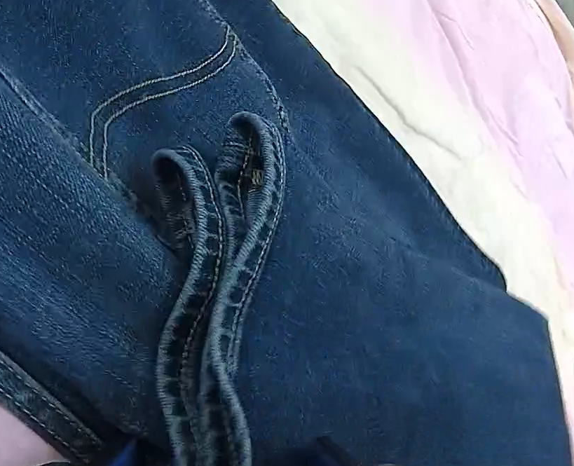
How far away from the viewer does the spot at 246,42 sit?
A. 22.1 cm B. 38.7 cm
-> A
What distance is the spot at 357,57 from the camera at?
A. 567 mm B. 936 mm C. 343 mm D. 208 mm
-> C
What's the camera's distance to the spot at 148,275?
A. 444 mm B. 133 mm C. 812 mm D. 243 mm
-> B
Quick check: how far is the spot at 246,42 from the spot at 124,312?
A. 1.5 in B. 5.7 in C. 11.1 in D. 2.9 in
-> B
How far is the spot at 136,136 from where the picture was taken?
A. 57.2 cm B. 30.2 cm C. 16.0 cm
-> C
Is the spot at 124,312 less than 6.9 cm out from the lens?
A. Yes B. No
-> B
